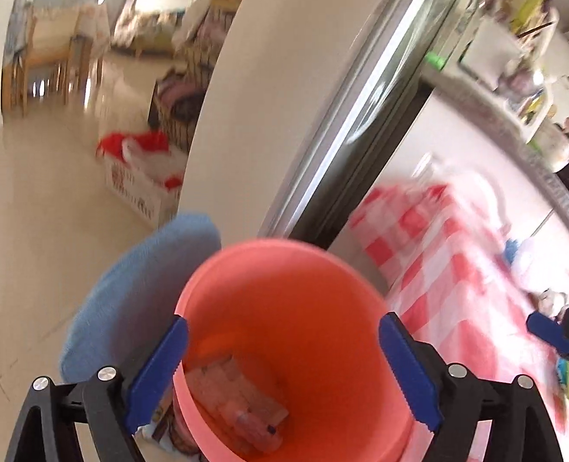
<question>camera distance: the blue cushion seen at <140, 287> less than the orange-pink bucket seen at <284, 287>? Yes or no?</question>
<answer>yes</answer>
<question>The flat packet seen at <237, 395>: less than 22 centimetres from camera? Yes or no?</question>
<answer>no</answer>
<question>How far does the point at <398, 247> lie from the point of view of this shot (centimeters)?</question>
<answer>approximately 55.4 centimetres</answer>
